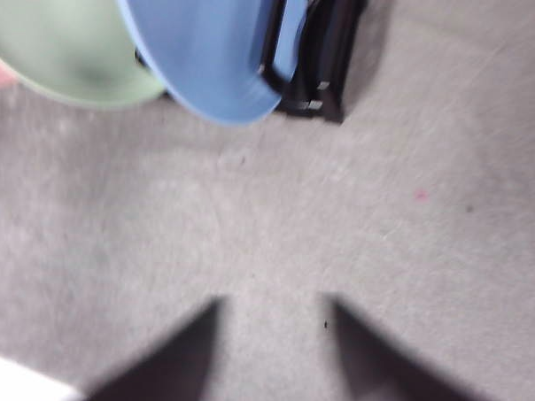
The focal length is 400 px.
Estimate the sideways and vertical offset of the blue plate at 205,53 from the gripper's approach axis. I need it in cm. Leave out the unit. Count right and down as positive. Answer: (-4.6, -7.4)
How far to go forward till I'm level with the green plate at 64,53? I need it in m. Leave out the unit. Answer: 0.260
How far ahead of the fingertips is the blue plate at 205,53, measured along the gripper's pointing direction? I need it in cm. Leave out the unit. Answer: 18.3
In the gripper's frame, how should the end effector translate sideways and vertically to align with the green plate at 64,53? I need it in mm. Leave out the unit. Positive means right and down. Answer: (-177, -74)
